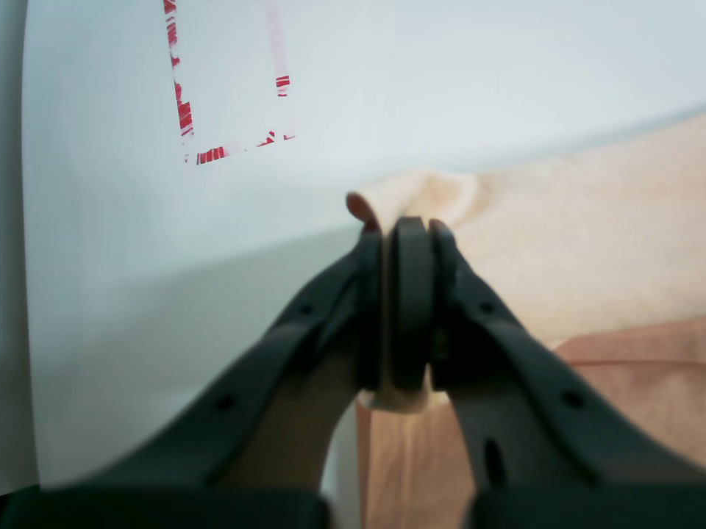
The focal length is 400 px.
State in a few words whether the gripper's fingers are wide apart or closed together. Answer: Closed together
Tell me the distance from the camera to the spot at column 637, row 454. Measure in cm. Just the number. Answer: 4.9
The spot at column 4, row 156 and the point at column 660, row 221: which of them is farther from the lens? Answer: spot at column 4, row 156
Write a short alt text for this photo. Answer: Black gripper pinching pale fabric
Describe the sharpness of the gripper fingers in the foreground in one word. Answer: Blurry
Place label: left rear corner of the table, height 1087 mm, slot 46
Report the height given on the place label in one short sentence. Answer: The height given is 1087 mm.
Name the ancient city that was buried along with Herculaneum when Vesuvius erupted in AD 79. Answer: Pompeii
